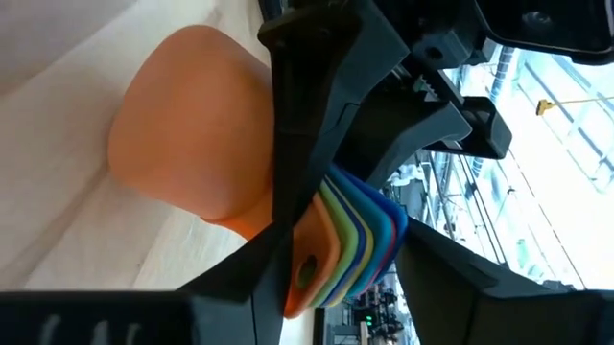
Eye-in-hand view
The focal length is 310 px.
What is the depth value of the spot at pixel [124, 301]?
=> 3.5 cm
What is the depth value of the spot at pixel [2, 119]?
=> 9.8 cm
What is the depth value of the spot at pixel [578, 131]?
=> 321.8 cm
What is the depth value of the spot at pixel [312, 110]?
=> 9.9 cm
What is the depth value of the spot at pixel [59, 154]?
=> 11.5 cm
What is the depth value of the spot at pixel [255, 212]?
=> 11.6 cm
